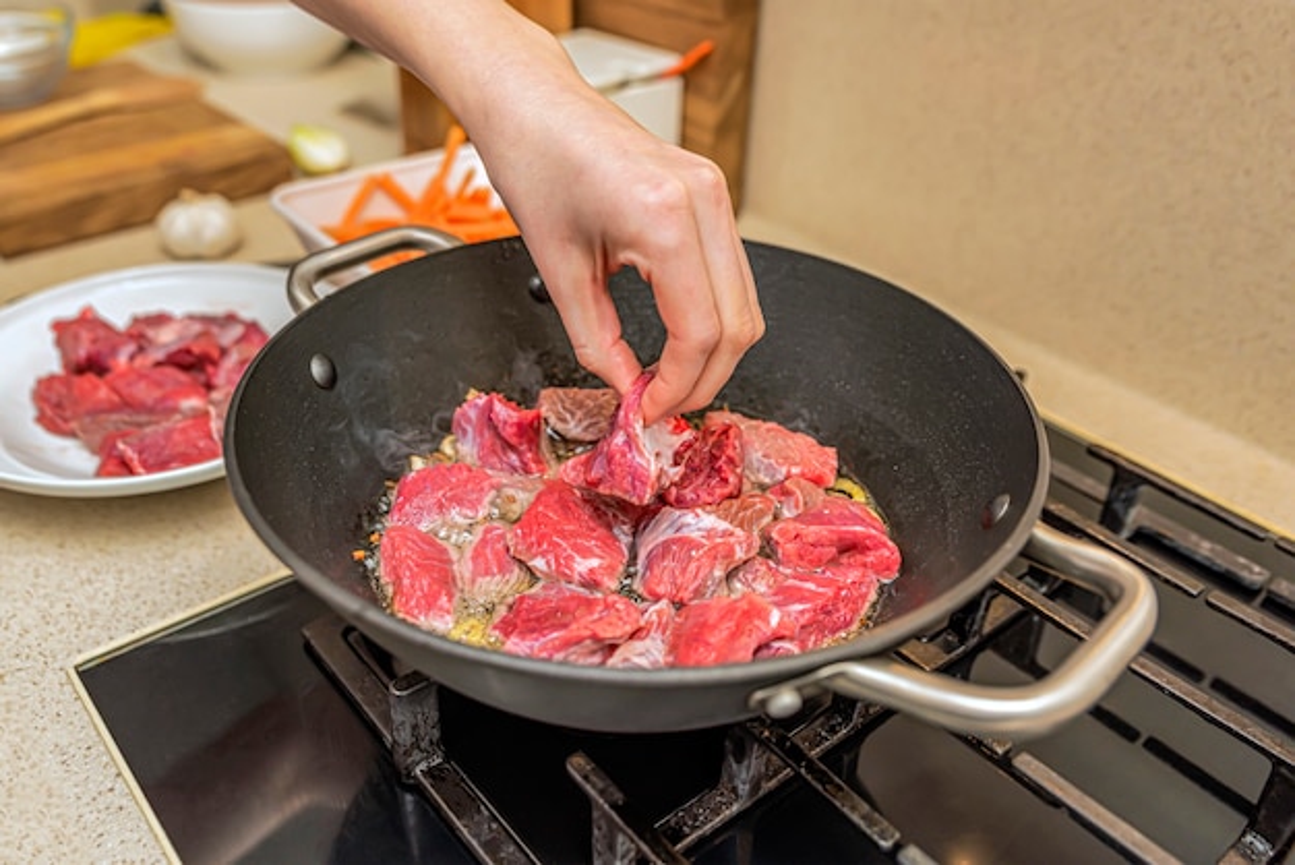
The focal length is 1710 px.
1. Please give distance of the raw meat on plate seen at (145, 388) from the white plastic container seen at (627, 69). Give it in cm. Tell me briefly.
31.4cm or so.
